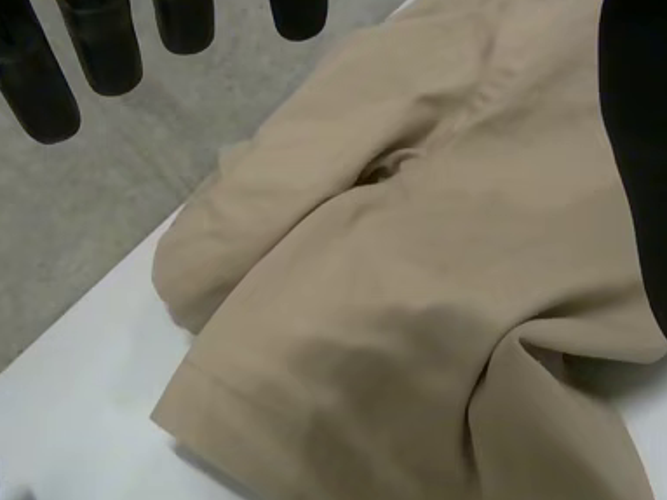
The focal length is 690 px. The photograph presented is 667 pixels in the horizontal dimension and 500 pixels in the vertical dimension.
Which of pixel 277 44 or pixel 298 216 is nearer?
pixel 298 216

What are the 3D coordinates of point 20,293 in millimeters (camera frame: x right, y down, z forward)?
(-304, 42, 652)

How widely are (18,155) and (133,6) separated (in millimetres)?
183

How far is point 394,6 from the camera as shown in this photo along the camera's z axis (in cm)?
83.6

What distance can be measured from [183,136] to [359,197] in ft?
1.353

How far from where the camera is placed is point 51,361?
578mm

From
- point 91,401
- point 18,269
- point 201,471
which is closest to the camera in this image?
point 201,471

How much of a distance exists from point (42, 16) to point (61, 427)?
387mm

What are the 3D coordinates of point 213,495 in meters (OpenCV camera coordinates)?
(-0.055, 0.113, 0.307)

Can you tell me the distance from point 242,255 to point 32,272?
369 mm

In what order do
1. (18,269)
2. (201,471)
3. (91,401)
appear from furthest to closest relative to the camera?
1. (18,269)
2. (91,401)
3. (201,471)

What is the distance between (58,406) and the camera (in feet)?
1.607

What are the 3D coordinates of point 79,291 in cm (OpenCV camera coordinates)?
(-25.6, 4.2, 67.9)

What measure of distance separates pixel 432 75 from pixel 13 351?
0.491 meters

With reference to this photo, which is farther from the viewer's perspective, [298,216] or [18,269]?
[18,269]

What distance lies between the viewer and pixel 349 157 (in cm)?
37.8

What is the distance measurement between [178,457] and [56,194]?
397 millimetres

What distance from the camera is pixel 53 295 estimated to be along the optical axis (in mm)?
668

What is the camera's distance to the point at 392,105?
395mm

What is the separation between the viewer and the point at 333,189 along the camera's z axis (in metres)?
0.371

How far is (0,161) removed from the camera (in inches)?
24.75

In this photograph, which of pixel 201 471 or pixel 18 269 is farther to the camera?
pixel 18 269

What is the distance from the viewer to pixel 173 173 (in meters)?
0.717
